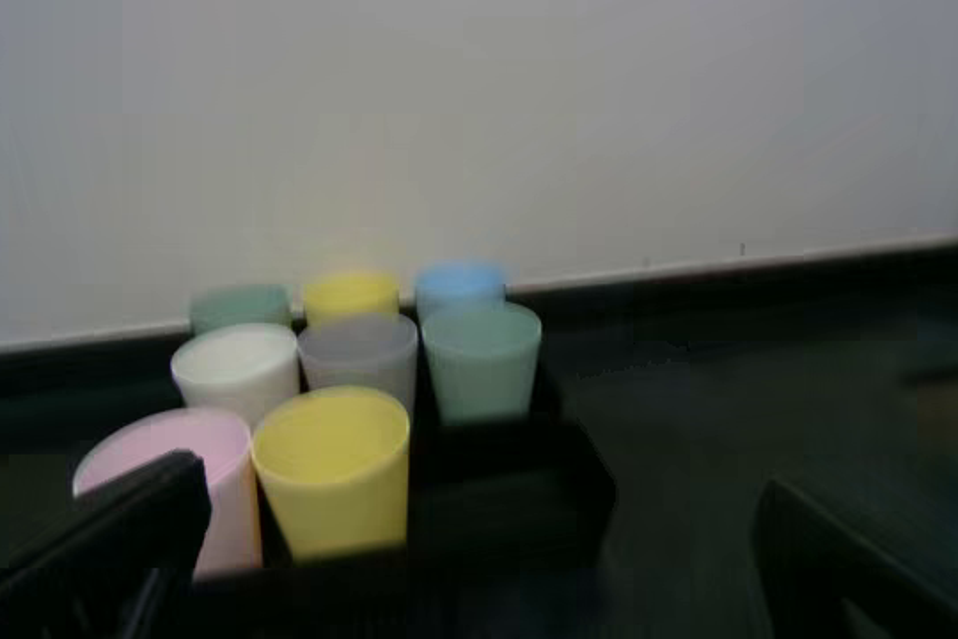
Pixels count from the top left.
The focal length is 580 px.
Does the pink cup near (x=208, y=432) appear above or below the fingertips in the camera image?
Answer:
The pink cup near (x=208, y=432) appears above the fingertips in the camera image.
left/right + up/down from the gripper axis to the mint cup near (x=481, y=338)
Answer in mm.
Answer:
Aligning the claw with the mint cup near (x=481, y=338) in the gripper's frame takes 3 mm right and 114 mm down.
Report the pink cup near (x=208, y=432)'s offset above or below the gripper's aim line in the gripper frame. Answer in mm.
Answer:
The up/down offset of the pink cup near (x=208, y=432) from the tool axis, in the gripper's frame, is 107 mm down.
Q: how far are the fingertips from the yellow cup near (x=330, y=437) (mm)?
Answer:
The yellow cup near (x=330, y=437) is 222 mm away.
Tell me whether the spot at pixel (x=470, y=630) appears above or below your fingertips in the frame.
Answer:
The spot at pixel (x=470, y=630) appears below the fingertips in the frame.
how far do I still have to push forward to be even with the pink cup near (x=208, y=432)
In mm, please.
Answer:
It's 158 mm.
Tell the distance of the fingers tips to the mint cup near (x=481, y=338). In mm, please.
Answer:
About 303 mm from the mint cup near (x=481, y=338).
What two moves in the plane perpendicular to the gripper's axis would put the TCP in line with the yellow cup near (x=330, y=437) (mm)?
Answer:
It's 75 mm left and 119 mm down in the gripper's frame.
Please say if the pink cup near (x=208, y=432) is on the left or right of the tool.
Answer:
Left for the pink cup near (x=208, y=432).
